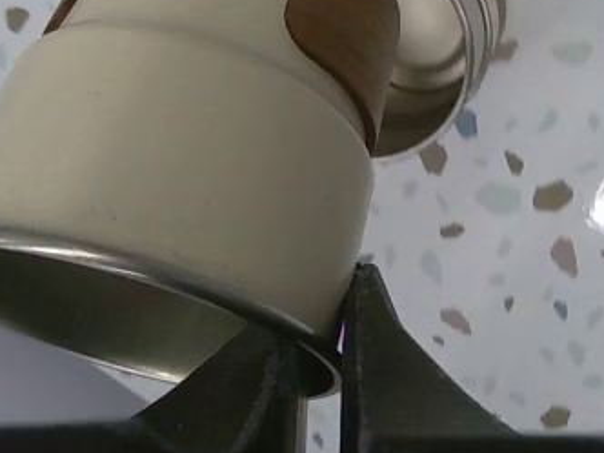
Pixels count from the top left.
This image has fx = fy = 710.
Question: Tell me how far it is between pixel <22, 228> and pixel <599, 215>. [inches] Leave out the unit.
Answer: 12

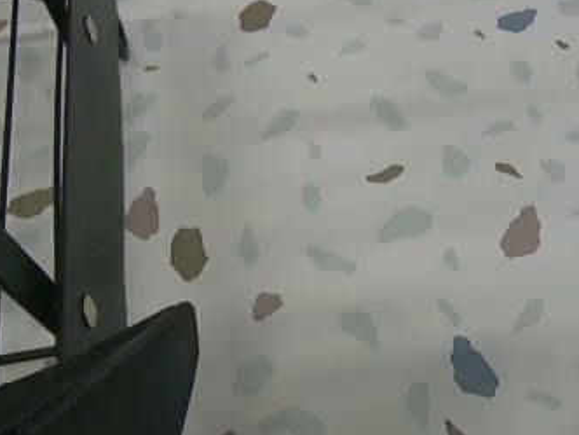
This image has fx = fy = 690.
Question: Tell me how far it is between pixel <388, 177> and pixel <203, 91>. [inches] Leave out the unit.
Answer: 3

